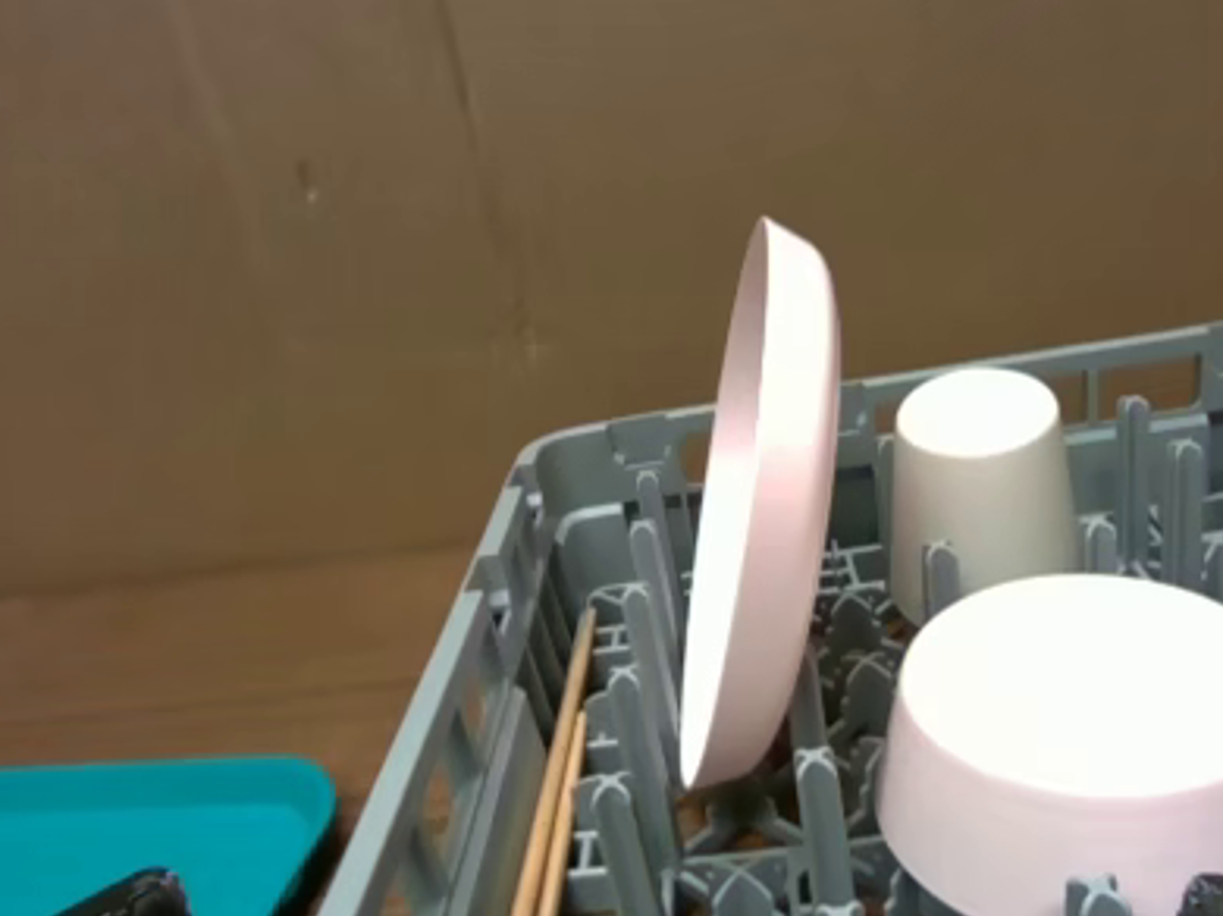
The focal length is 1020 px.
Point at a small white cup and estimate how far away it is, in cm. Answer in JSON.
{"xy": [983, 465], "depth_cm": 35.0}
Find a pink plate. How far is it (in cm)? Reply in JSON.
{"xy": [766, 497], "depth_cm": 25.2}
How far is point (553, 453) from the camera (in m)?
0.489
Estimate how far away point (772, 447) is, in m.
0.253
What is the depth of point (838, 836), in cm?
26.5
